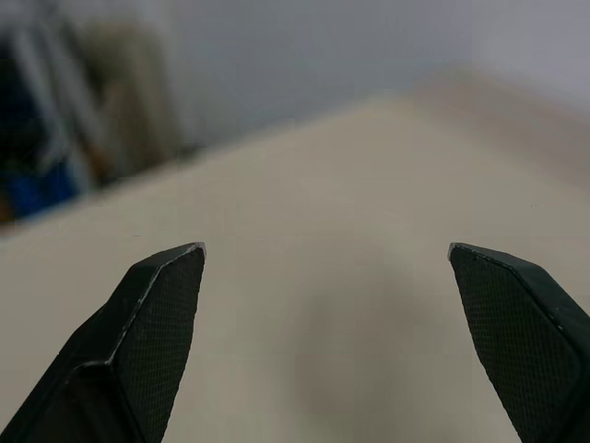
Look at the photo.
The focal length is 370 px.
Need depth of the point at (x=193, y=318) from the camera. 3.6 inches
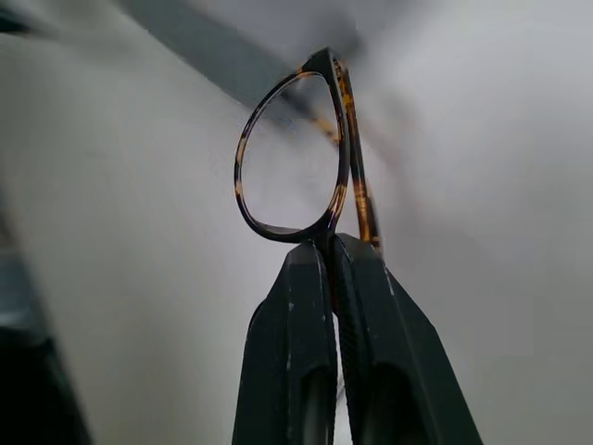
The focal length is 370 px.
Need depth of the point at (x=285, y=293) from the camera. 2.8 inches
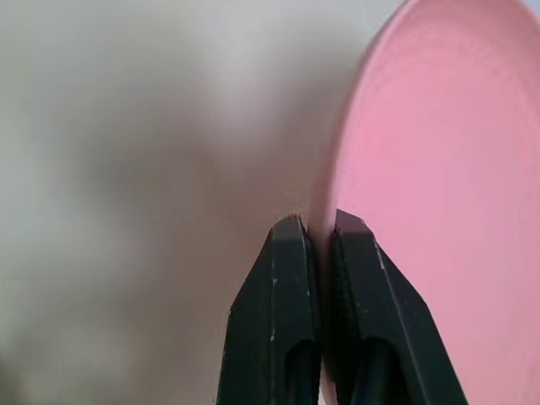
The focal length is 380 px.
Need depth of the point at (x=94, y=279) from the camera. 4.9 inches
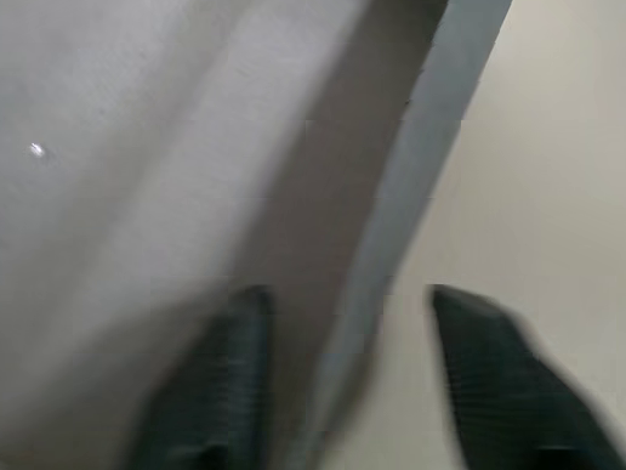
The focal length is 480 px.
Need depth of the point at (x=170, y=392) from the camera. 2.7 inches
